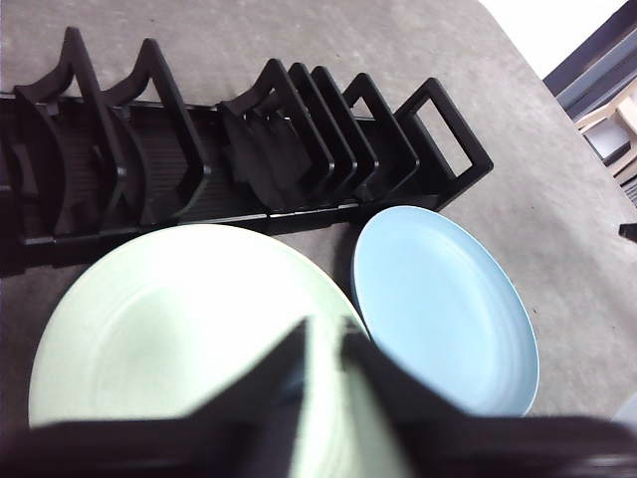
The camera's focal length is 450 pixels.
<question>How far in front of the tool tip does the green plate at (180, 330) sit along the approach axis, ignoring sideways offset?</question>
<answer>about 12.7 cm</answer>
<question>Please report the left/right offset of the green plate at (180, 330) from the gripper.</question>
<answer>left: 8.9 cm</answer>
